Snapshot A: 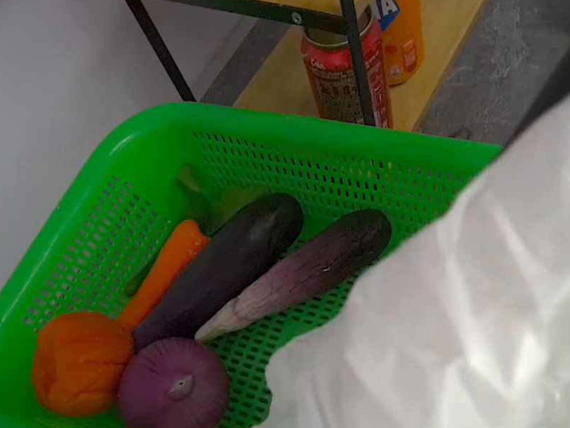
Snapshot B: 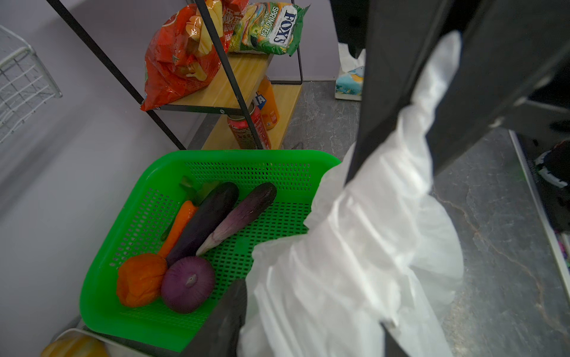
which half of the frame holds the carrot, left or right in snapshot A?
Left
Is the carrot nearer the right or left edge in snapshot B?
Left
